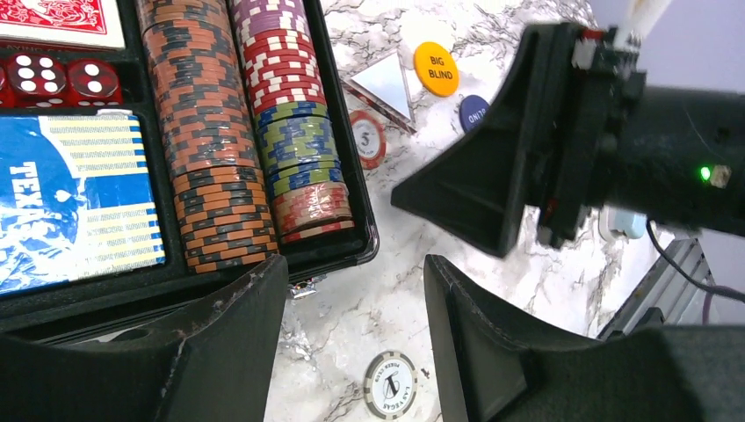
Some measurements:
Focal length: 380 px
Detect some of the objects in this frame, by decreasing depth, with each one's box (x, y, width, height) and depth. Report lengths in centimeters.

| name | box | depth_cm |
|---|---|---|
| yellow big blind button | [414, 42, 45, 55] | 32.0 |
| white triangular object | [351, 52, 61, 68] | 28.0 |
| red poker chip | [350, 111, 37, 59] | 26.9 |
| white poker chip | [364, 351, 54, 69] | 23.9 |
| red poker chip | [244, 56, 74, 19] | 19.1 |
| red poker chip | [242, 41, 73, 18] | 18.8 |
| red poker chip | [247, 67, 73, 19] | 18.7 |
| red poker chip | [250, 82, 73, 17] | 18.6 |
| red die | [67, 59, 56, 47] | 15.6 |
| red die | [6, 53, 61, 54] | 14.5 |

